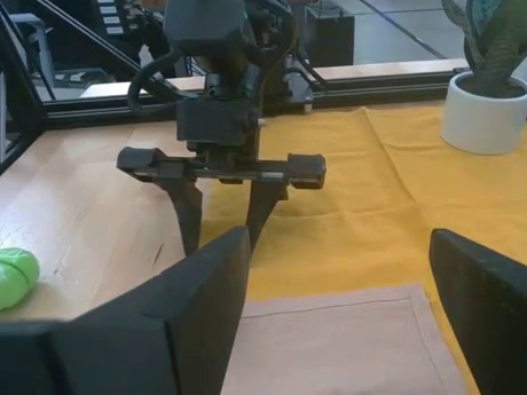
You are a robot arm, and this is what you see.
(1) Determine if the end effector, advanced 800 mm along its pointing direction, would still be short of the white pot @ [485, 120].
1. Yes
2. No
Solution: 2. No
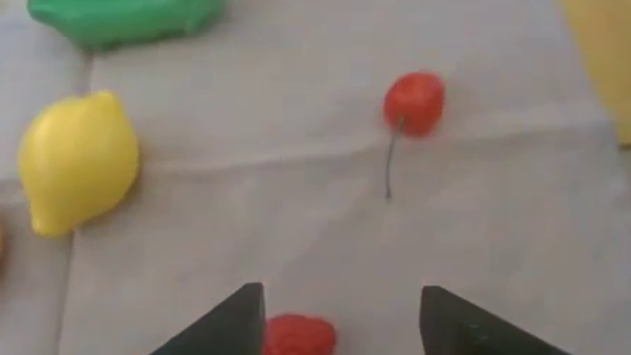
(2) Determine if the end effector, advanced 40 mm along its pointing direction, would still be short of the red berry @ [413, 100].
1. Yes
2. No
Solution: 1. Yes
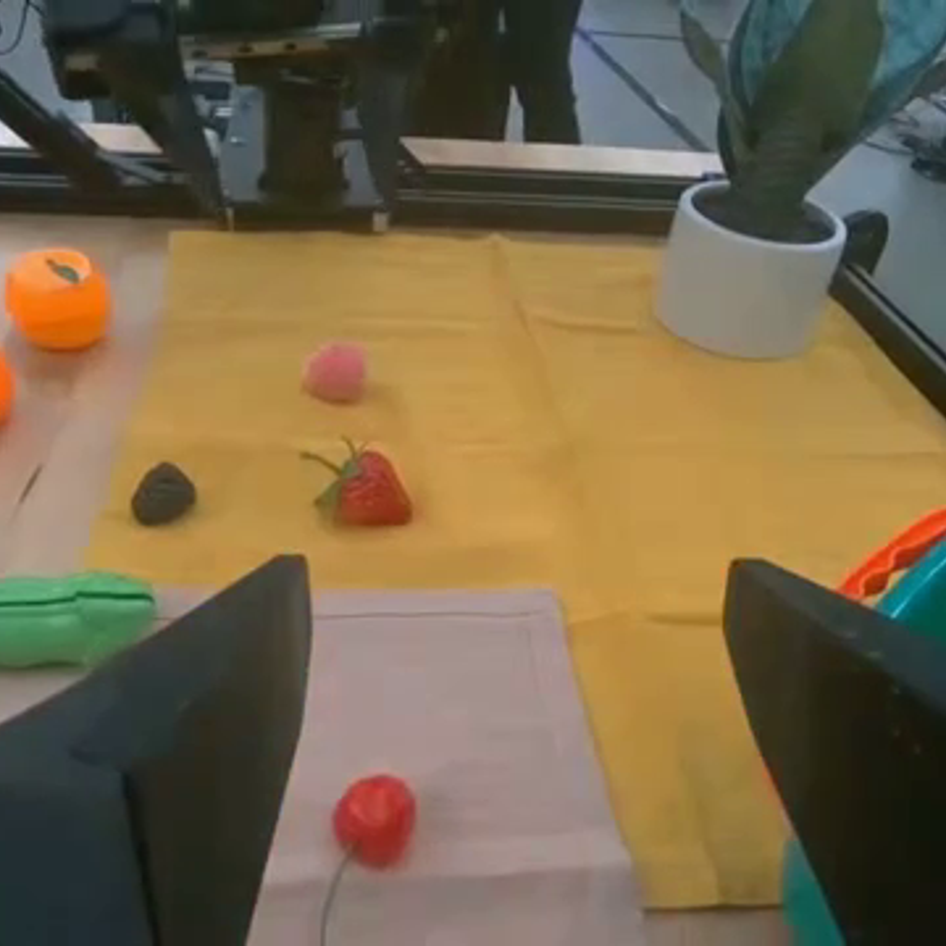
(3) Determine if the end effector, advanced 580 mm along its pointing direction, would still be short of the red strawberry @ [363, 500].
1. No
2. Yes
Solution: 1. No
